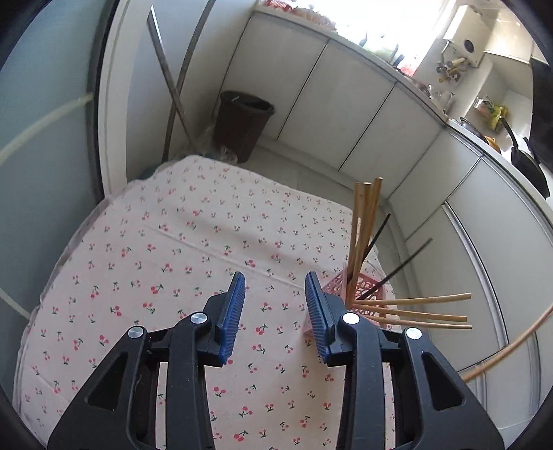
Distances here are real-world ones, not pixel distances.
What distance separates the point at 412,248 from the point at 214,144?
108.1 cm

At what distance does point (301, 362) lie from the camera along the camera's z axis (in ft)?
0.829

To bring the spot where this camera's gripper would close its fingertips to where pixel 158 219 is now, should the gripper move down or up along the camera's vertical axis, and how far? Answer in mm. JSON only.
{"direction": "up", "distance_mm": 45}

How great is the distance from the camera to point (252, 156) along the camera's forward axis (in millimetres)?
1083

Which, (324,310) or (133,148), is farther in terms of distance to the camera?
(133,148)

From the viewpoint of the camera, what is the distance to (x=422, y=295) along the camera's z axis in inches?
29.63

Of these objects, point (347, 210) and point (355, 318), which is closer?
point (355, 318)

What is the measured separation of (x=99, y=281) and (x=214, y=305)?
0.798 feet

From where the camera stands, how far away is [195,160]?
18.01 inches

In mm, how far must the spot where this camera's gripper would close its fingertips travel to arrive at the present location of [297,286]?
222

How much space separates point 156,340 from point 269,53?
113.8cm

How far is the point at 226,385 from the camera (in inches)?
7.76

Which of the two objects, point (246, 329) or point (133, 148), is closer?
point (246, 329)

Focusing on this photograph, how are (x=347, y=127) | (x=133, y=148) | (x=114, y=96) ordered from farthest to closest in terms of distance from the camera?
(x=347, y=127), (x=133, y=148), (x=114, y=96)

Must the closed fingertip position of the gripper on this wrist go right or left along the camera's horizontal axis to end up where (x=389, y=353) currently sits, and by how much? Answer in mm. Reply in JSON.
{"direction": "right", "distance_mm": 43}

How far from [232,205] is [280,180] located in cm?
67.6

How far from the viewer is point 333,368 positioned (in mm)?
259

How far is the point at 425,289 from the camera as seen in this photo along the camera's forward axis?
29.45 inches

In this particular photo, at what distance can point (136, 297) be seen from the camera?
22.0cm

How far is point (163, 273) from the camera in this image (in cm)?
26.0

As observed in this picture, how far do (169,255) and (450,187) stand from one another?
1.128 meters

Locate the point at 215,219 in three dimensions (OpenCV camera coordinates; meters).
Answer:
(-0.105, -0.012, 0.355)

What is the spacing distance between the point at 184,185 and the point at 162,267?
7.26 inches

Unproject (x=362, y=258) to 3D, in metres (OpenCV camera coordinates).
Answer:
(0.106, 0.039, 0.244)

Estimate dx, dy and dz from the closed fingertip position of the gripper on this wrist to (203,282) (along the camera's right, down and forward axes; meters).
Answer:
(-0.102, 0.044, 0.148)

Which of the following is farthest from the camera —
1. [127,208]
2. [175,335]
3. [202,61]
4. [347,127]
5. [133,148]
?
[347,127]

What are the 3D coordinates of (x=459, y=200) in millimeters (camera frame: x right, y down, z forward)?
(825, -115, 694)
